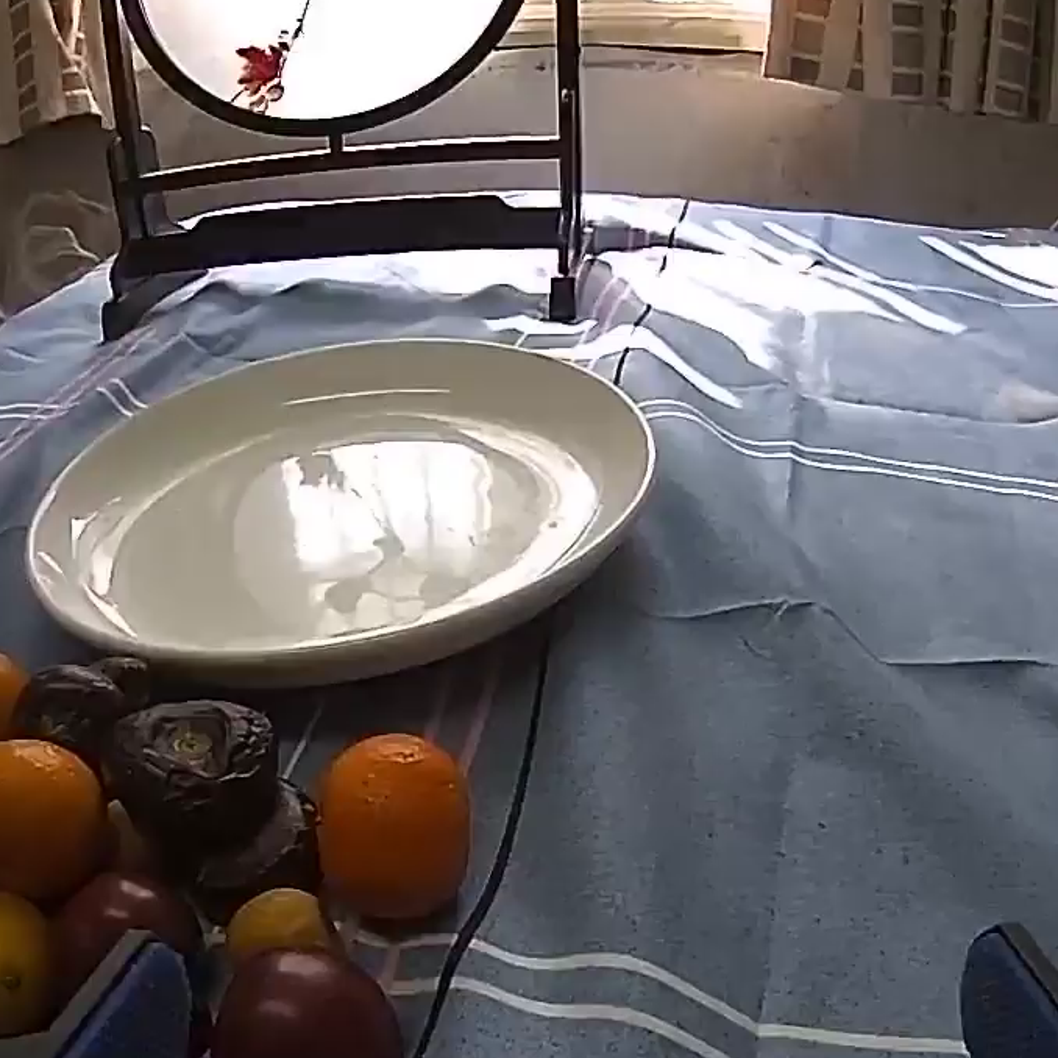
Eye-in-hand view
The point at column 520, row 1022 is 0 cm above the work surface.
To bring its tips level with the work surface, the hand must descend 8 cm.
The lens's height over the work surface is 19 cm.
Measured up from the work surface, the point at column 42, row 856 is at 3 cm.
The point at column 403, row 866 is 2 cm above the work surface.
